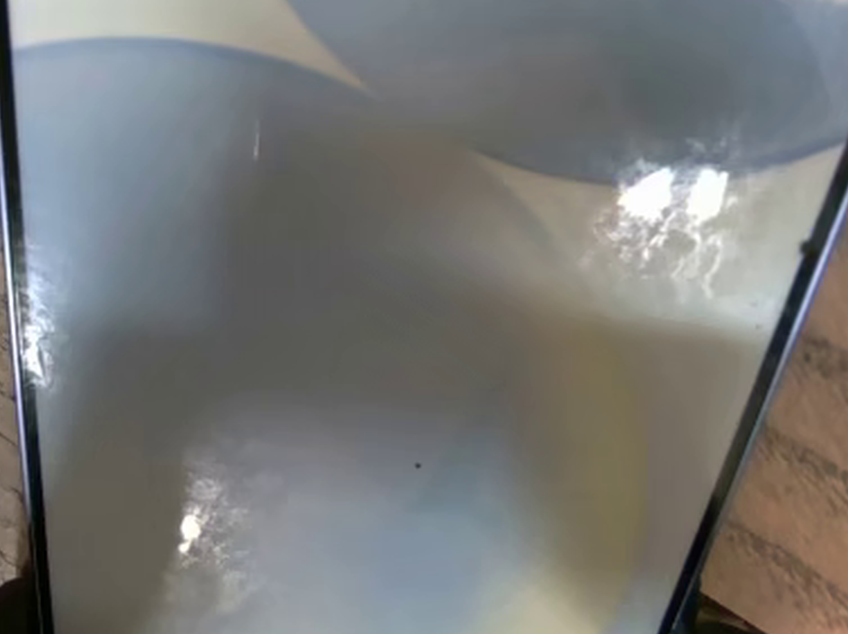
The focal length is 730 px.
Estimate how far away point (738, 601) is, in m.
0.095
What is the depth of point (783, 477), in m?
0.087
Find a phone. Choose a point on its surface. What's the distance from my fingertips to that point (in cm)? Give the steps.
Where the fingertips would meet: pixel (354, 622), depth ≈ 9.5 cm
Phone: pixel (428, 196), depth ≈ 7.2 cm
Ahead = object depth − fingertip depth = 7.2 − 9.5 = -2.3 cm
Right of the fingertips ≈ 0.8 cm
Down from the fingertips ≈ -5.0 cm
Straight-line distance = √(ahead² + right² + down²) = √((-2.3)² + 0.8² + (-5.0)²) = 5.6 cm
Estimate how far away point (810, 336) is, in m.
0.080
